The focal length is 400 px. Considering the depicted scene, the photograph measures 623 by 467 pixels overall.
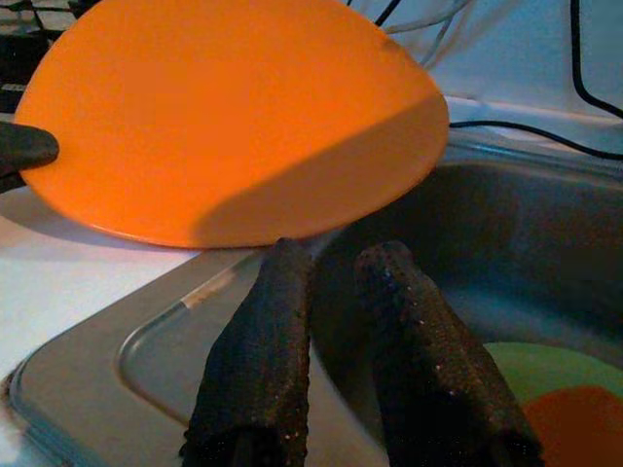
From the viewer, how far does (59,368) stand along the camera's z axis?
12.8 centimetres

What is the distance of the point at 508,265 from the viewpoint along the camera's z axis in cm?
40.8

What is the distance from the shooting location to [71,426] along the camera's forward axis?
110mm

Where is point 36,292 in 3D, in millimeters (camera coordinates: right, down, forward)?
(-122, 28, 171)

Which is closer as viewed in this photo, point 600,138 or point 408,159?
point 408,159

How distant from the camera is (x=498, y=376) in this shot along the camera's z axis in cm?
6.2

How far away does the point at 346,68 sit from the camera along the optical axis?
25.8 cm

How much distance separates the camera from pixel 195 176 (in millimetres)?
207

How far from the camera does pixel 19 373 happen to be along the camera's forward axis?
4.98 inches

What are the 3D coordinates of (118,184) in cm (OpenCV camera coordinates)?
(-9.9, -2.3, 19.9)

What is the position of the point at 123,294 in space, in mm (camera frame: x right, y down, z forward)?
(-84, 28, 172)

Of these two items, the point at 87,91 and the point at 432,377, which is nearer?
the point at 432,377

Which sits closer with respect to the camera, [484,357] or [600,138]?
[484,357]

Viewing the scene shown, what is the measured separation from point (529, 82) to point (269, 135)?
347 mm

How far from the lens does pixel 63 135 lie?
0.206 m

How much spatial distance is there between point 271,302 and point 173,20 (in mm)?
243

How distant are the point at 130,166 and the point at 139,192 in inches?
0.65

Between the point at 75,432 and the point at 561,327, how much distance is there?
0.431m

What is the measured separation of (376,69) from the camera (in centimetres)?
26.2

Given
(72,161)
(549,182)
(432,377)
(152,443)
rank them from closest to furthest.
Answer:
(432,377), (152,443), (72,161), (549,182)

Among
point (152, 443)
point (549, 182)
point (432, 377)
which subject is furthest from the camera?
point (549, 182)

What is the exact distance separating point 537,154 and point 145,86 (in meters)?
0.369

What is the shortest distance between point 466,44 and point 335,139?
0.298 metres
